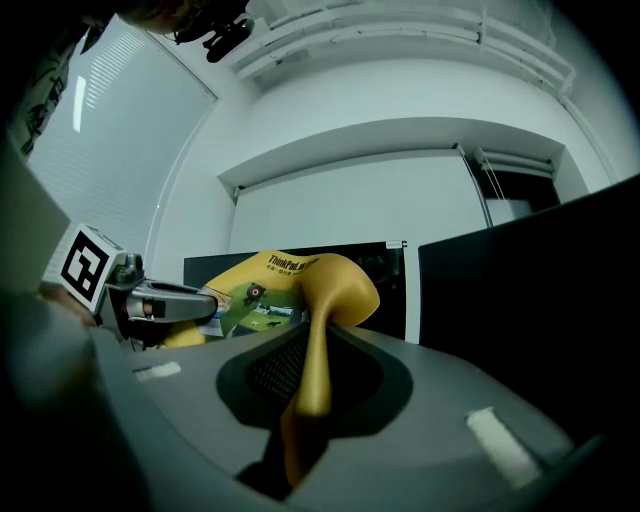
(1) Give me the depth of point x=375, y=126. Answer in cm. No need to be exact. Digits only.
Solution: 49
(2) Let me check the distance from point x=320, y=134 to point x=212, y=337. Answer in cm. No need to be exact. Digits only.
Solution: 75
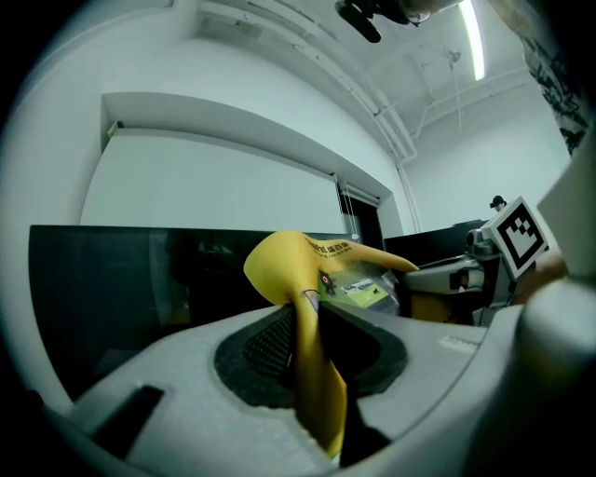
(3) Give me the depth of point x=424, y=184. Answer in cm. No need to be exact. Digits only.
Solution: 192
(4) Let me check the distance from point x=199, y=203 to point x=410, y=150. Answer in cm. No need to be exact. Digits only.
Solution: 304
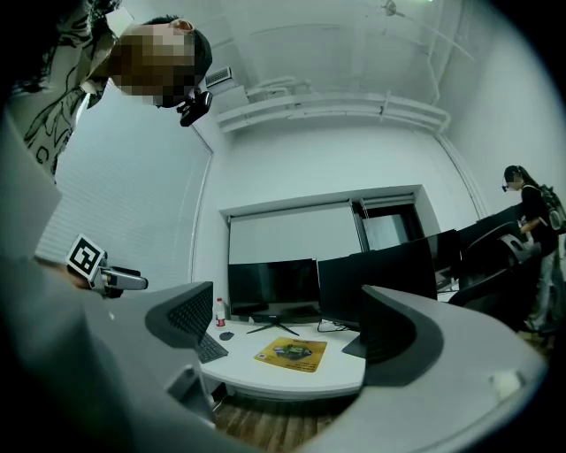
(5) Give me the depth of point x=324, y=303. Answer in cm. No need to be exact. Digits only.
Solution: 63
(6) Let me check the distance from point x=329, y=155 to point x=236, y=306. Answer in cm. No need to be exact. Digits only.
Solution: 160
